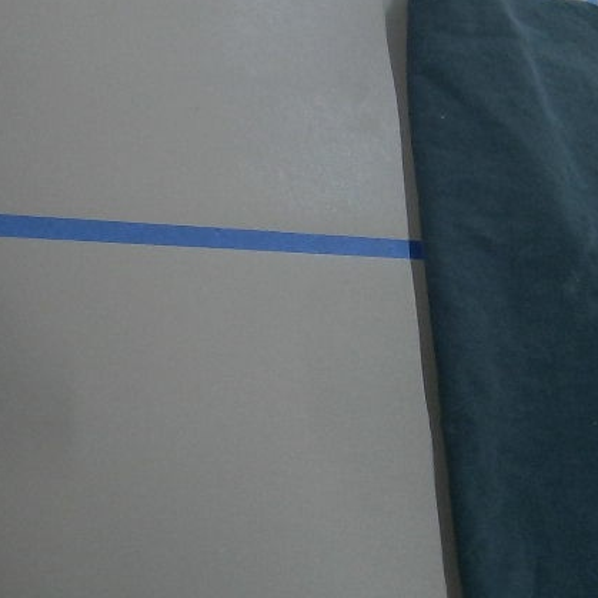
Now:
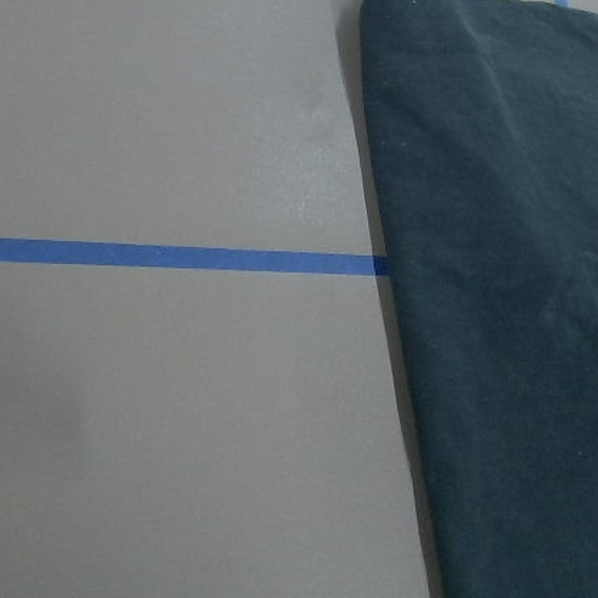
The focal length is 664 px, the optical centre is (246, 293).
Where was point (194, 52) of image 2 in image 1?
[250, 39]
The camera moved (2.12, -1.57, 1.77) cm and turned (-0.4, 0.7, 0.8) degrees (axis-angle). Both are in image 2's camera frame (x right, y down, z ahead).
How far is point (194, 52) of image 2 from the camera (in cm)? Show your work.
Same point in image 1: (250, 39)
Lens distortion: small
Corrected for the turn = (250, 39) rotated by (0.4, -0.7, -0.8) degrees = (238, 34)
Shift in x = 238 − 194 = 44 px
Pixels from centre = 238 − 246 = -8 px
Depth = (focal length × move right − pixels from centre × move ahead) ÷ shift = (664 × 2.12 − (-8) × 1.77) ÷ 44 = (1407.68 − (-14.16)) ÷ 44 = 1421.84 ÷ 44 = 32.3 cm
